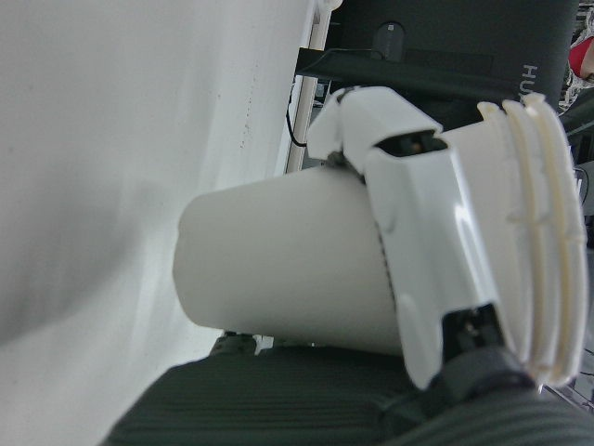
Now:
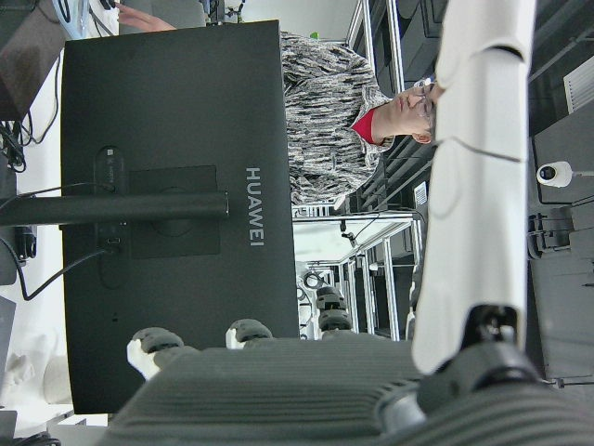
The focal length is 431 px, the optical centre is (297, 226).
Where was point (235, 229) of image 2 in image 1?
hidden
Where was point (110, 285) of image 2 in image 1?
hidden
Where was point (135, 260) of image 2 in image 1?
hidden
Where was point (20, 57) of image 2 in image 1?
out of view
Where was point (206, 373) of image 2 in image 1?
on the gripper
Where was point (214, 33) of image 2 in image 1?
out of view
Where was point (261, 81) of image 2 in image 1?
out of view
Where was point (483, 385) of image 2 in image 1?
on the gripper
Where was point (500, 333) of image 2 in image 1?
on the gripper
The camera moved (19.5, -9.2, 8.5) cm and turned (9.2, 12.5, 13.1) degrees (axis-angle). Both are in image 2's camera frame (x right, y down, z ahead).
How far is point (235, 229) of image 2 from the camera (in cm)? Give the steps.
In image 1: hidden, so can't triangulate
Estimated depth: about 57.8 cm
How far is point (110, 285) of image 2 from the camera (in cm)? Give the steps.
In image 1: hidden, so can't triangulate
Estimated depth: about 58.1 cm
